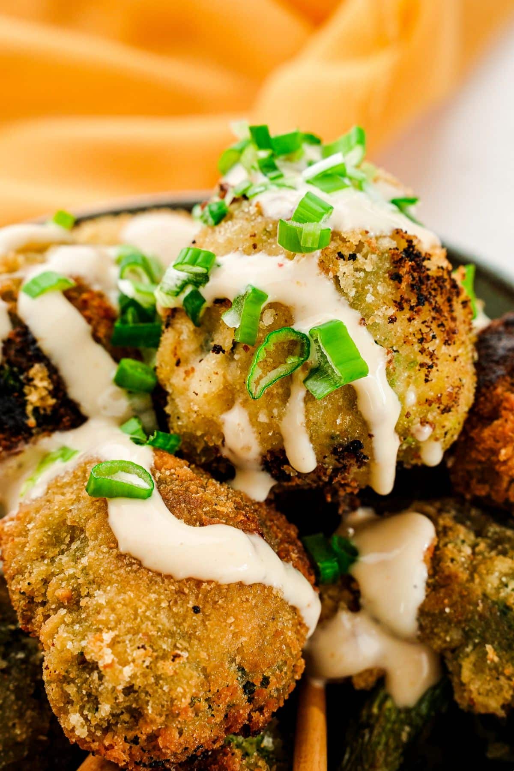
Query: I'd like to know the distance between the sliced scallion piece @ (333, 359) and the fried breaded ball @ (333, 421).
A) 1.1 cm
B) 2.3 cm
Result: A) 1.1 cm
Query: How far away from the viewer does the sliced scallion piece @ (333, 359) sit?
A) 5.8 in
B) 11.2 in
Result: A) 5.8 in
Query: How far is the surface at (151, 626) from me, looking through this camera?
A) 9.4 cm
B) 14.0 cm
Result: B) 14.0 cm
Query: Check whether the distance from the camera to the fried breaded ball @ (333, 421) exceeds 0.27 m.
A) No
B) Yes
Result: A) No
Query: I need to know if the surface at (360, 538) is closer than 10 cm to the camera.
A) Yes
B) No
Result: B) No
